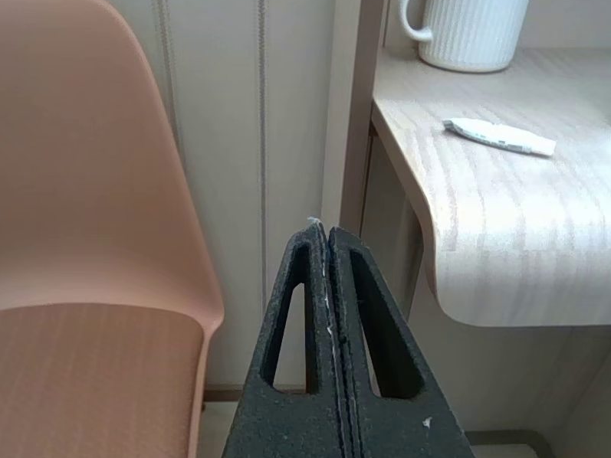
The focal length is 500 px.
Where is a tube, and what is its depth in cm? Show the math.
Position in the image: (497, 137)
Endpoints: (442, 121), (554, 149)
Apparent size = sqrt((554 - 442)^2 + (149 - 121)^2) = 115 px
Real size: about 7.5 cm
Distance = focal length * real size / apparent size = 500 * 7.5 / 115 = 32.6 cm
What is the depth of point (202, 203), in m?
0.73
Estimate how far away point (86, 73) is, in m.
0.55
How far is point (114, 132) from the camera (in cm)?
56.6
